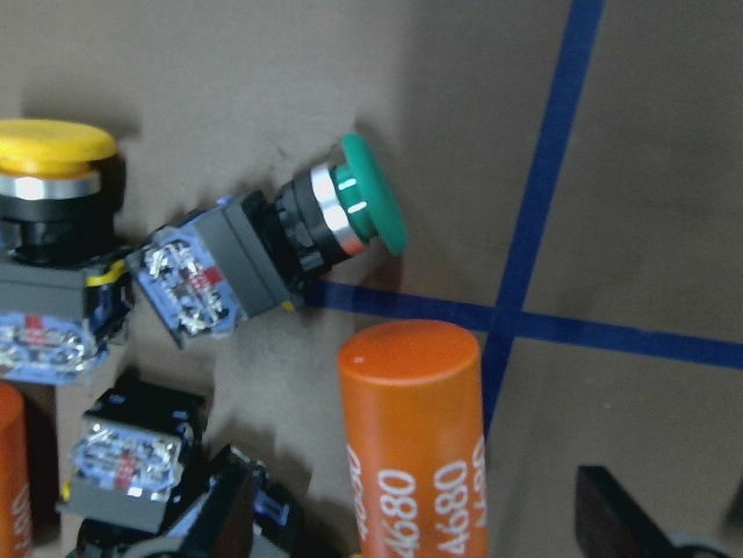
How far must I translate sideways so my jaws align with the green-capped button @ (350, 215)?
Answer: 19 millimetres to the left, more or less.
